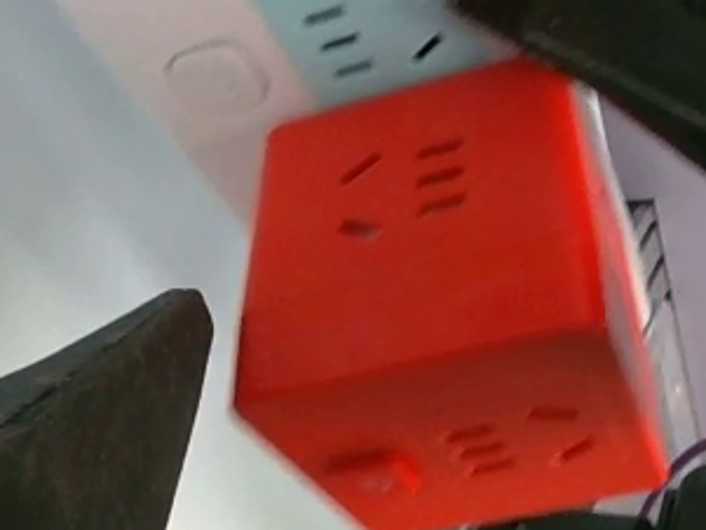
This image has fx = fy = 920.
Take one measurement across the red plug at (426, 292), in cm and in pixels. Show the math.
Physical size ≈ 8.3 cm
Endpoints: (387, 96), (472, 524)
Apparent size = sqrt((472 - 387)^2 + (524 - 96)^2) = 436 px
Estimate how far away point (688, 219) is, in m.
0.669
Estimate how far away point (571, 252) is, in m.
0.146
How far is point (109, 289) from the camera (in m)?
0.245
